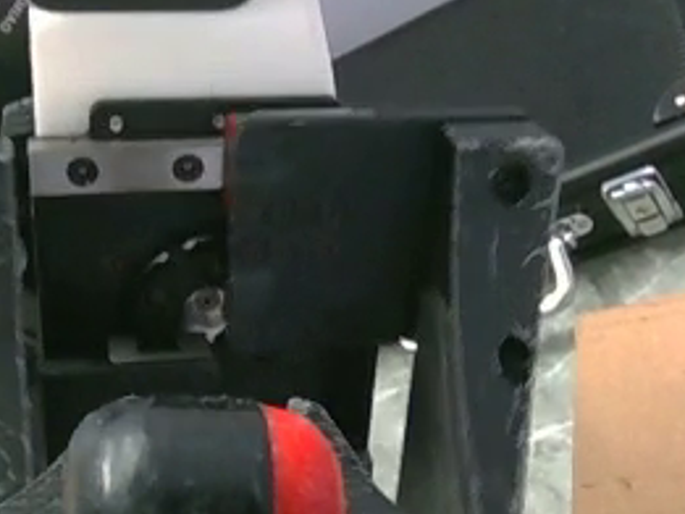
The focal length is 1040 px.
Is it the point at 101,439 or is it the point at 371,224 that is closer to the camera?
the point at 101,439

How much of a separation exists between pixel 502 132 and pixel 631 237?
1.215 ft

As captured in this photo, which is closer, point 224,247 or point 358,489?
point 358,489

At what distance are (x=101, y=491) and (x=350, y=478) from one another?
47 millimetres

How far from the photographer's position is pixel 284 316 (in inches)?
8.10

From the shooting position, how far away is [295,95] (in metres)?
0.199

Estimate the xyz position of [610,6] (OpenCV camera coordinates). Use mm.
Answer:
(146, -138, 589)

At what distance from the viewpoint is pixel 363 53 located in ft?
2.293

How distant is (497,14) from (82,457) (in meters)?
0.602

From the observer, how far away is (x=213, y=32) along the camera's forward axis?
20.0 centimetres

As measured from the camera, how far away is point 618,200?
0.522m

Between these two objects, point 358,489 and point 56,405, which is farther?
point 56,405

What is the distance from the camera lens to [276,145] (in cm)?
19.2

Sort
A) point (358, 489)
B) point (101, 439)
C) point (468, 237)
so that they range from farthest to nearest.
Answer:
point (468, 237), point (358, 489), point (101, 439)

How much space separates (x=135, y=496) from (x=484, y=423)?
0.126m

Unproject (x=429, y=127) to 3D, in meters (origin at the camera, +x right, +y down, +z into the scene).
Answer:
(0.016, -0.024, 0.197)

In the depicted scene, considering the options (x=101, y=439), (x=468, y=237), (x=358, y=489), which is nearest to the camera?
(x=101, y=439)

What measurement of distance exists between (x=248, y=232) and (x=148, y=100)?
0.103 ft

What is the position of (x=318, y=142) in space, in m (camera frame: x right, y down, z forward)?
(-0.005, -0.021, 0.193)

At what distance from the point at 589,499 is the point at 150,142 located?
235 millimetres

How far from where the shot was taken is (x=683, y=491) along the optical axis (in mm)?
348

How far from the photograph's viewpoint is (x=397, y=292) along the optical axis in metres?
0.210

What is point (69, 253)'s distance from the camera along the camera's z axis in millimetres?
196
